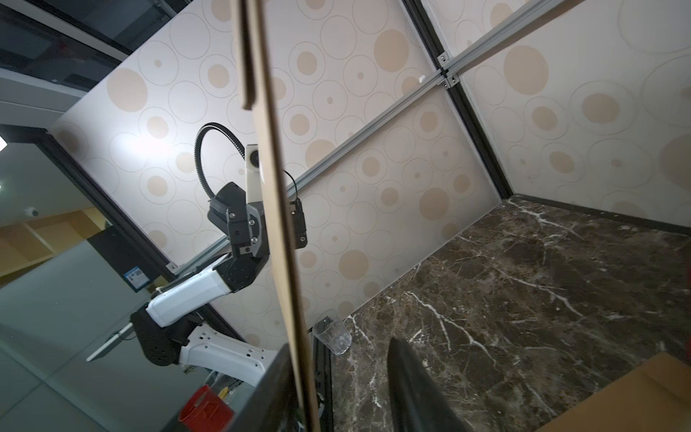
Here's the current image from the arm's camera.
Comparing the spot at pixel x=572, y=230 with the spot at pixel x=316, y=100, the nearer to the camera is the spot at pixel x=572, y=230.
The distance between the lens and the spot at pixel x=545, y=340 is 397mm.
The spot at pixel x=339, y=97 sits 722mm from the camera.
